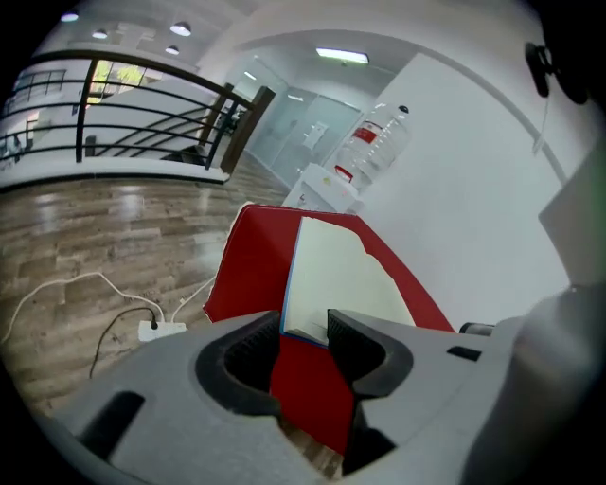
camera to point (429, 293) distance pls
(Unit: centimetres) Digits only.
66.7
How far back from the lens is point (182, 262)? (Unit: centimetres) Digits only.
72.5
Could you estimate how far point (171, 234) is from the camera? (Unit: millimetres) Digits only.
788
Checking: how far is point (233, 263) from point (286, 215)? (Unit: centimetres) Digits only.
11.0
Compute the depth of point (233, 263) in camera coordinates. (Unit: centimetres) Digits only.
19.4
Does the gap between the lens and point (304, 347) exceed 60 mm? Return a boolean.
True
